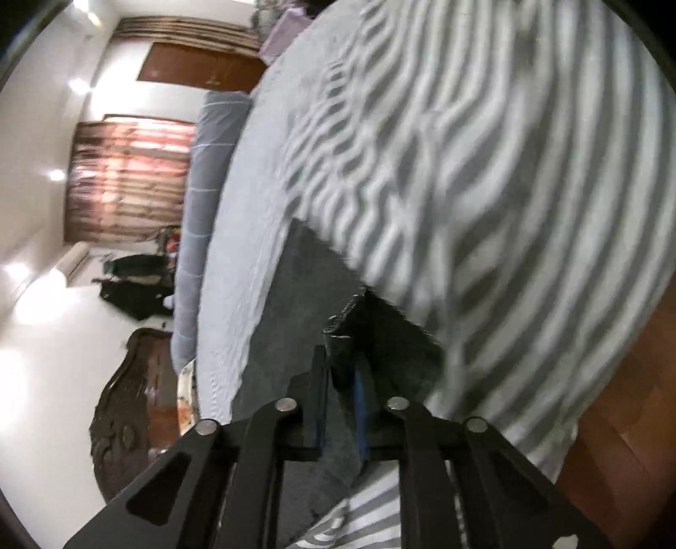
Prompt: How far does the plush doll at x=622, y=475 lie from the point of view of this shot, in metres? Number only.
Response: Can't see any plush doll

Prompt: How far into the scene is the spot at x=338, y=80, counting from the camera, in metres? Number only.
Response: 0.18

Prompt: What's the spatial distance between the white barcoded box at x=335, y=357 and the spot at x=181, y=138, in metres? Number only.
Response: Not visible

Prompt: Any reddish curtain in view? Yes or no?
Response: Yes

